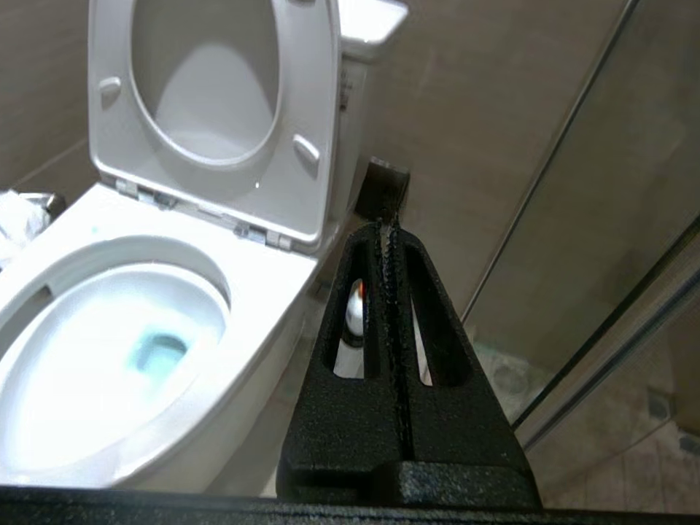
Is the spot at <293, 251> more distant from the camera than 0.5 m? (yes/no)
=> Yes.
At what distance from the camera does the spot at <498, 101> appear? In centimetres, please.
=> Roughly 81.2 cm.
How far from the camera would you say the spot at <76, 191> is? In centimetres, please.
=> Roughly 113.0 cm.
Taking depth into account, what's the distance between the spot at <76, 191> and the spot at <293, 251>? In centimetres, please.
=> Roughly 71.3 cm.
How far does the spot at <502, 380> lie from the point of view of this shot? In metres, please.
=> Roughly 1.132 m.
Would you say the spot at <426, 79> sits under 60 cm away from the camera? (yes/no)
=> No.
